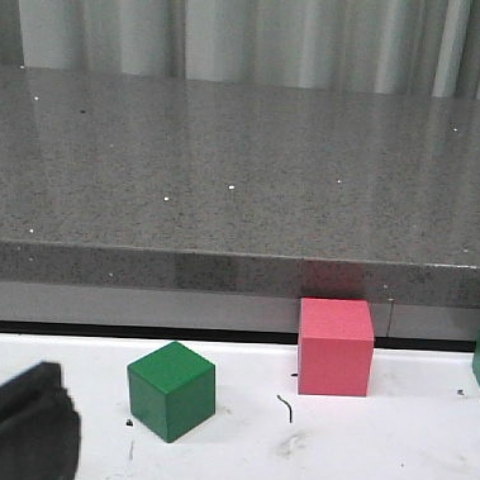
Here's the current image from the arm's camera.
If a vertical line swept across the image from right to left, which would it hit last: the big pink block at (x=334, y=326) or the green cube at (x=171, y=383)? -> The green cube
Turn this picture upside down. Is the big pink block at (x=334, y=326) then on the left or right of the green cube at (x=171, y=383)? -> Left
